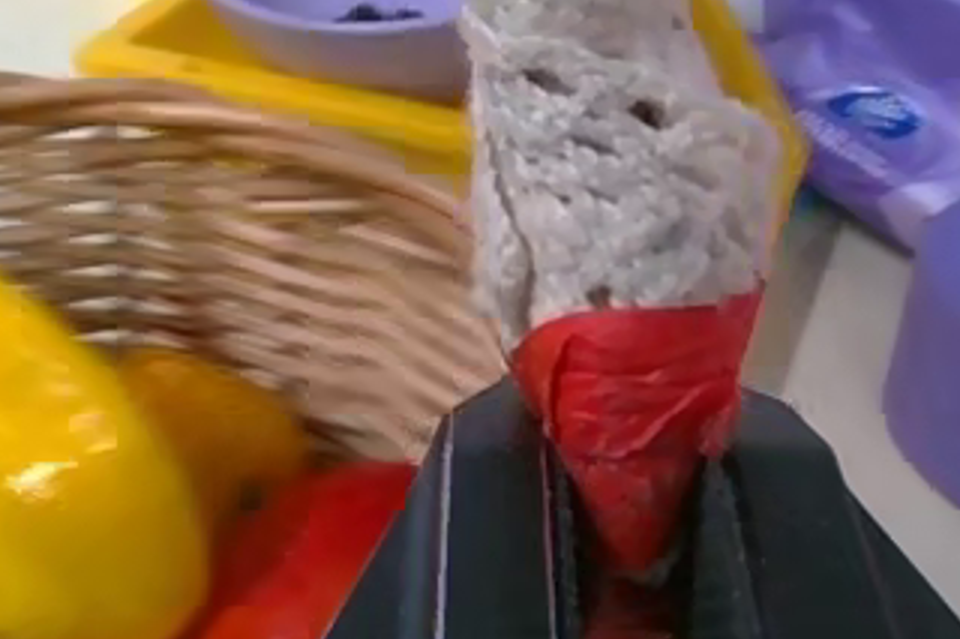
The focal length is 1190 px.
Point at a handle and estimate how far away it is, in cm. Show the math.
Position in the image: (592, 40)
Edge pixels: (473, 121), (723, 90)
Size in pixels = sqrt((723 - 473)^2 + (121 - 90)^2) = 252 px
Actual size: about 1.7 cm
Depth = focal length * actual size / size in pixels = 1190 * 1.7 / 252 = 8.0 cm
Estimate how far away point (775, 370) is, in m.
0.348
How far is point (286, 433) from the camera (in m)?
0.234
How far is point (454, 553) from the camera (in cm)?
6.9
